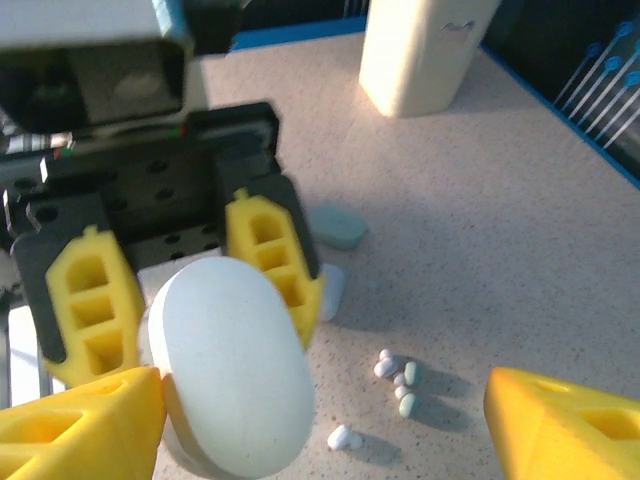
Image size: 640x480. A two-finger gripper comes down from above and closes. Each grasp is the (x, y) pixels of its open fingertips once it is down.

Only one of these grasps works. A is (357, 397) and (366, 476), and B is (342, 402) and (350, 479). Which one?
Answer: B

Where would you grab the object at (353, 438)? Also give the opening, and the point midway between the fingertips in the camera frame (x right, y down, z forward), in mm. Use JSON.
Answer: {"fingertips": [[339, 413], [347, 466]], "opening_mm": 40, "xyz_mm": [18, 161, 322]}

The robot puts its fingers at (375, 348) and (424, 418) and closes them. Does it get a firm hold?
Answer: Yes

